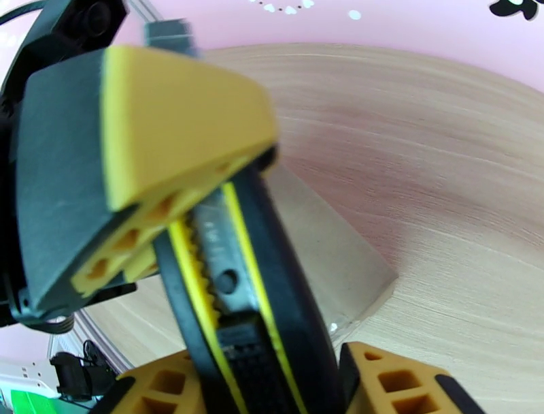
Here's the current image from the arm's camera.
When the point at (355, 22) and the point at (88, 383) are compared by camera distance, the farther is the point at (355, 22).
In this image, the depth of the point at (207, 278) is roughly 64 millimeters.
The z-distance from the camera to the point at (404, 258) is 317 millimeters.
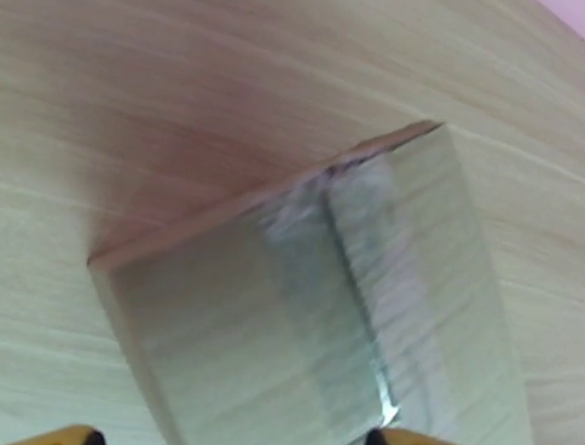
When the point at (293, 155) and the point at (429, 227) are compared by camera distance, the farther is the point at (293, 155).
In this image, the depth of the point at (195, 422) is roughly 134 millimeters.
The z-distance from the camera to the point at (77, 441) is 78 millimeters.
